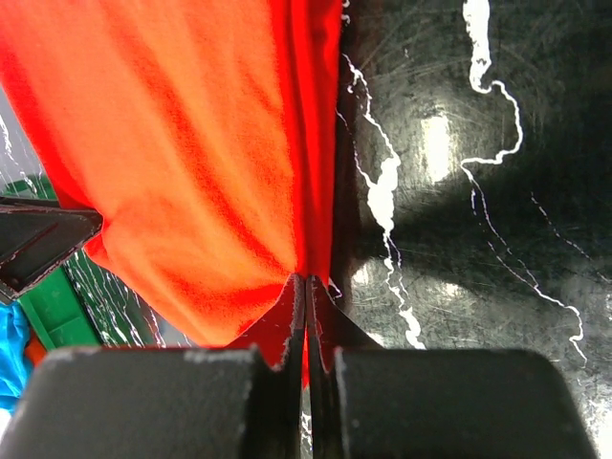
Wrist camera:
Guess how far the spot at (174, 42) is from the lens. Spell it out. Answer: Fifteen centimetres.
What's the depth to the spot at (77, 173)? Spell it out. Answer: Twenty-six centimetres.
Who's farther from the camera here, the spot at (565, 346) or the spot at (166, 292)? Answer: The spot at (166, 292).
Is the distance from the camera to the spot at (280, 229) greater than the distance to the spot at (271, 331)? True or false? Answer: True.
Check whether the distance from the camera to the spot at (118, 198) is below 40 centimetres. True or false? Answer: True.
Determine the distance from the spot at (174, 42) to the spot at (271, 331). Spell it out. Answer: Thirteen centimetres.
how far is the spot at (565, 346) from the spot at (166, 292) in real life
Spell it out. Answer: Twenty-one centimetres.
